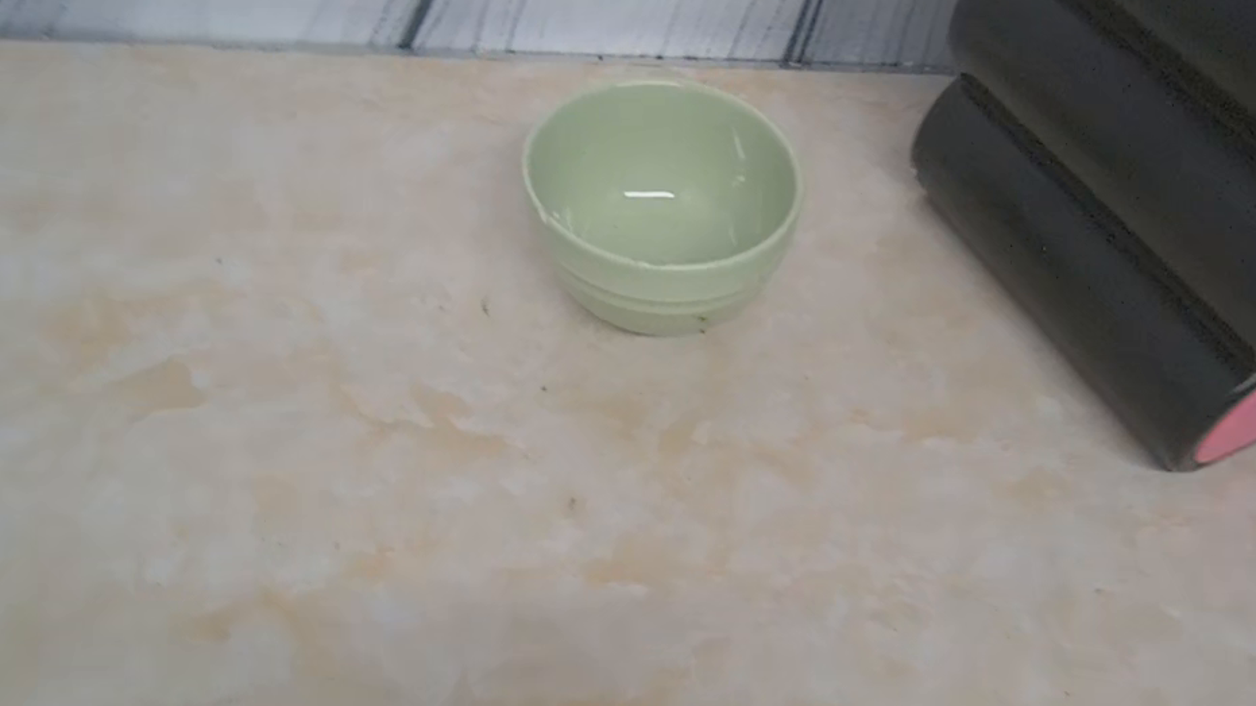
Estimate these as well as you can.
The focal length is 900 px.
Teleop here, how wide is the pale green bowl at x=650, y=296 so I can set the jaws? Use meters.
0.108 m
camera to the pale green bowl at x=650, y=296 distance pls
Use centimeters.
35.4 cm
